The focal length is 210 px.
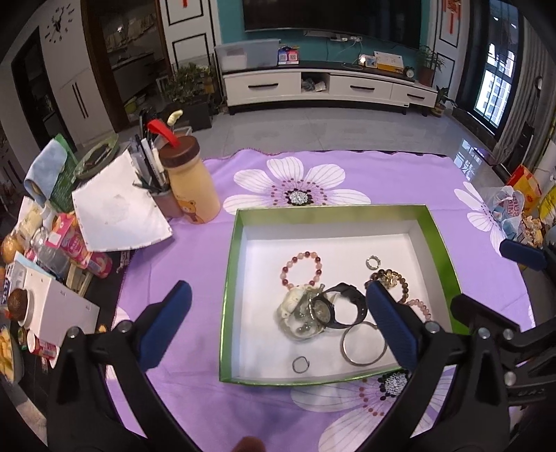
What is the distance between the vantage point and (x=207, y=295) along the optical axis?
27.3cm

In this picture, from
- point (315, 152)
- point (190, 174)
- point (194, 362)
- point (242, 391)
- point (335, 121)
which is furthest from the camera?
point (335, 121)

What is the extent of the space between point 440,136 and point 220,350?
223.9 centimetres

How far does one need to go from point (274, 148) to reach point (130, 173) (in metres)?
1.060

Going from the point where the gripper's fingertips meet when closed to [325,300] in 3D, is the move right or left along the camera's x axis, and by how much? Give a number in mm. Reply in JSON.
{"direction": "right", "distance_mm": 52}

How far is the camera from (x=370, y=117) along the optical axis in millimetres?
1564

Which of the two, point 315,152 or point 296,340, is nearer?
point 296,340

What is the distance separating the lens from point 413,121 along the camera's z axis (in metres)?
1.583

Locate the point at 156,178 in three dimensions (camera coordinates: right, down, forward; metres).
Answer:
(-0.222, -0.077, 0.339)

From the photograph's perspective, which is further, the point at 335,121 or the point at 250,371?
the point at 335,121

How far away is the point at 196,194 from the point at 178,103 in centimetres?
160.5

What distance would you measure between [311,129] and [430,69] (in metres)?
1.631

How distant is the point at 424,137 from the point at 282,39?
1493 mm

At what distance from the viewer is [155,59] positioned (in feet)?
7.583

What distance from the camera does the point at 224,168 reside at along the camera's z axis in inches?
17.21

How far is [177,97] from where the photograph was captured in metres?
1.446

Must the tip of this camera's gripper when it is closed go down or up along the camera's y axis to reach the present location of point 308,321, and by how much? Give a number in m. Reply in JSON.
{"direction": "down", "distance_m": 0.079}

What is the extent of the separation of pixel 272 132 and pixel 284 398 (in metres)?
1.474

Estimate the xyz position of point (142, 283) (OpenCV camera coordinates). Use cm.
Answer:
(-21.4, 10.0, 28.0)

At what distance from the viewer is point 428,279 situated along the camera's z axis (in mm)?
248

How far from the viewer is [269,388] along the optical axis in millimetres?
194

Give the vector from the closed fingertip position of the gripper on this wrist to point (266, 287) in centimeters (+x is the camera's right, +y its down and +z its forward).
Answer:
(-1.5, 5.5, 14.7)

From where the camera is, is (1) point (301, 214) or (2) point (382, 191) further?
(2) point (382, 191)

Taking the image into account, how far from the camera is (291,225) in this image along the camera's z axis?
29.5 cm

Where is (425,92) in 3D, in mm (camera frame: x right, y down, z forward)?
(1442, -1253, 1428)

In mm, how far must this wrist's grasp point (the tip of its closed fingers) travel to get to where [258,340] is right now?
153

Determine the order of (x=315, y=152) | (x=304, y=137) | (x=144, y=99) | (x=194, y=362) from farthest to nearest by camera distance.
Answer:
(x=144, y=99)
(x=304, y=137)
(x=315, y=152)
(x=194, y=362)
